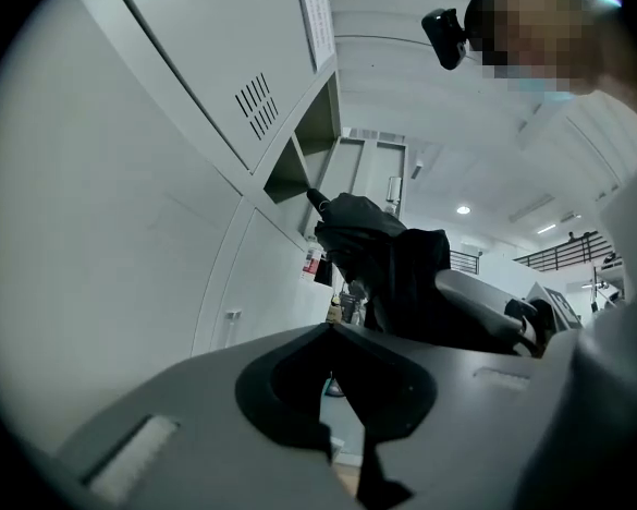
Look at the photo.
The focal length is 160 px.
The camera depth at the umbrella at 396,270 is 12 cm.
The z-distance from the camera to point 254,180 is 19 cm.
The distance from the camera to point 248,105 is 13 cm.
Point 345,99 appears at a camera distance of 100 cm.
A straight line from the umbrella at 396,270 to point 221,243 would be 18 cm long.
